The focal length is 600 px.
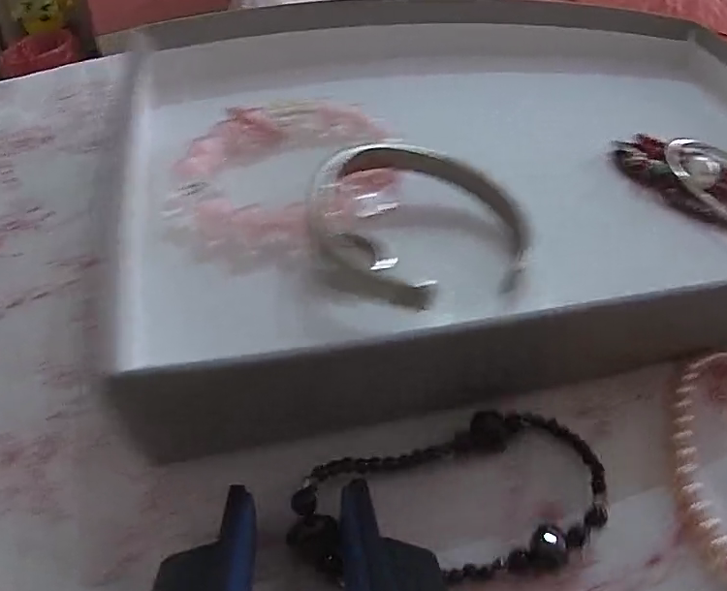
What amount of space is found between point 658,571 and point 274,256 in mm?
136

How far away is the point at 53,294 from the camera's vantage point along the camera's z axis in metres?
0.168

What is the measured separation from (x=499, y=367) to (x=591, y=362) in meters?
0.028

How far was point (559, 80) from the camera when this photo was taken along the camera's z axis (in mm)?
279

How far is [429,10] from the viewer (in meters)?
0.273

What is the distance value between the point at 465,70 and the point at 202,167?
0.486ft

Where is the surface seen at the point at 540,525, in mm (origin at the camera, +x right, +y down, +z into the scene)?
(41, 51, 123)

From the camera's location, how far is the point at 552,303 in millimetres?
169

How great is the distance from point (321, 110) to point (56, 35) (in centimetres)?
186.6

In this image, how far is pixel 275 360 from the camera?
0.363 ft

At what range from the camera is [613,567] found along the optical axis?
11.6 centimetres

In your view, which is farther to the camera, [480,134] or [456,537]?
[480,134]

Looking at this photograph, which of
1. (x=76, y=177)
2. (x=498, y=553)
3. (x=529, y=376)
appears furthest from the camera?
(x=76, y=177)

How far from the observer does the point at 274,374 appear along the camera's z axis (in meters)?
0.114

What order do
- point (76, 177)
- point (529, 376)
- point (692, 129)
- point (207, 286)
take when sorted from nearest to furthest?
point (529, 376) < point (207, 286) < point (76, 177) < point (692, 129)

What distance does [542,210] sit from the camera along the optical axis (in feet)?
0.659

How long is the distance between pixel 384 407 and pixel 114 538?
6.8 cm

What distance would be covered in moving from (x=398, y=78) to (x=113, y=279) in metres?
0.181

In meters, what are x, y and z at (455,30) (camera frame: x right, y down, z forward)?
(0.049, -0.135, 0.280)

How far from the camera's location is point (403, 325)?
0.160 m

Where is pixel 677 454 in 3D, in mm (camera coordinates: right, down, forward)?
(83, 39, 136)

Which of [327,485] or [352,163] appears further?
[352,163]

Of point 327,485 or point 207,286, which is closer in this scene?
point 327,485
